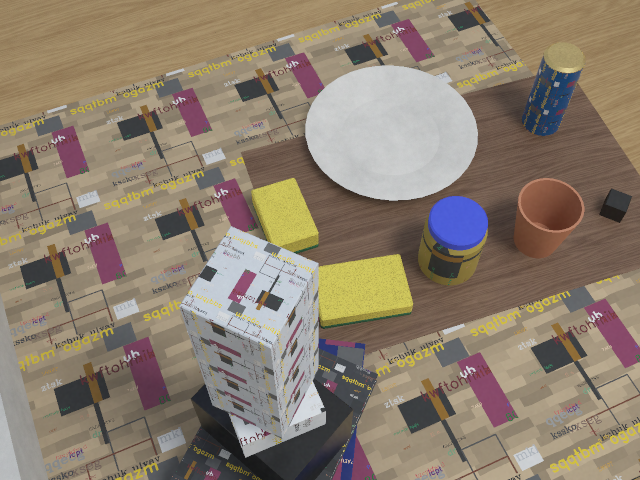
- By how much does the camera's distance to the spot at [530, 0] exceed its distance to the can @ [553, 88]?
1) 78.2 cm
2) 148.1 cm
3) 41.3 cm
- 2) 148.1 cm
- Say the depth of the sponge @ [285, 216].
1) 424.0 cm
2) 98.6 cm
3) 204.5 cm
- 2) 98.6 cm
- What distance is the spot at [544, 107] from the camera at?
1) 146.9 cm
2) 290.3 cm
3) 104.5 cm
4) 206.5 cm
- 3) 104.5 cm
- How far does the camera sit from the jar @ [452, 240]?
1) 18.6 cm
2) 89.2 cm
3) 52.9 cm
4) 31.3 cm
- 2) 89.2 cm
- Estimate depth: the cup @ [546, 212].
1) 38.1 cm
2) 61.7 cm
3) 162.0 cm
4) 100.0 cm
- 4) 100.0 cm
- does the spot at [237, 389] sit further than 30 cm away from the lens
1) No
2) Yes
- 2) Yes
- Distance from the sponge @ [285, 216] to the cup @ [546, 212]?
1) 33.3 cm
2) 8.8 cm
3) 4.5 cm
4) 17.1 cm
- 1) 33.3 cm
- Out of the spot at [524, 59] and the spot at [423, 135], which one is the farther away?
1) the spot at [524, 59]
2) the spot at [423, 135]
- 1) the spot at [524, 59]
